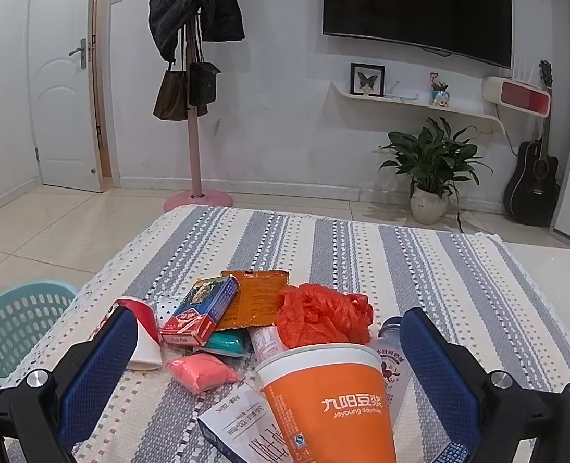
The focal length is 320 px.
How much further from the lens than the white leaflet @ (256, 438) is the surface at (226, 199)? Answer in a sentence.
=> How much farther the surface at (226, 199) is than the white leaflet @ (256, 438) from the camera: 1.49 m.
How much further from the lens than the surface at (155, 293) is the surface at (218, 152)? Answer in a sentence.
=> How much farther the surface at (218, 152) is than the surface at (155, 293) from the camera: 1.37 m.
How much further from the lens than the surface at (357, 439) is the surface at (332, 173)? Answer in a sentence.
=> How much farther the surface at (332, 173) is than the surface at (357, 439) from the camera: 1.61 m.
